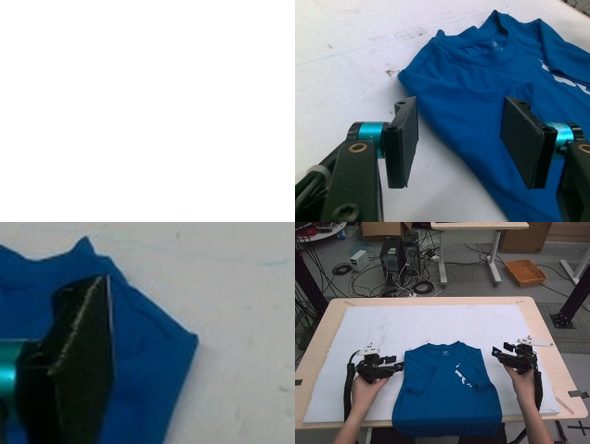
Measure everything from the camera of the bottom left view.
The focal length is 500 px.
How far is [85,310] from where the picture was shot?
3.87 inches

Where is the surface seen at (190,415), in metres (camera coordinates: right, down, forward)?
(0.017, 0.032, 0.191)

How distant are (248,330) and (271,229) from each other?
6.8 cm

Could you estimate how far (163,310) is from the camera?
23.1cm

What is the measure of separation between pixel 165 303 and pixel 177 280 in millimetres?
16

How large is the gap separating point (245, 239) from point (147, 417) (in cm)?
11.3

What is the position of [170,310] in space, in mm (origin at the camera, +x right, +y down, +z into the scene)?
(11, -11, 230)

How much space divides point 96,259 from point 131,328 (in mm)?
43

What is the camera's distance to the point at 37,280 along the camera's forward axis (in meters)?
0.257

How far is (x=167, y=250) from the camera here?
25.8 centimetres

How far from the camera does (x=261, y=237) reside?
249 mm

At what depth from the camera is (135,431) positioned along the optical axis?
0.610ft

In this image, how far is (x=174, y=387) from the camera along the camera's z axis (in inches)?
7.71

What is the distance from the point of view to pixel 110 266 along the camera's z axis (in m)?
0.240

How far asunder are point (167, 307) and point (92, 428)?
0.454 ft

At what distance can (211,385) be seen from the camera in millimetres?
198

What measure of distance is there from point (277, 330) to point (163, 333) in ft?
0.161

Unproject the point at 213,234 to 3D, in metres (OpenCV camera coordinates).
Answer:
(0.035, -0.052, 0.259)
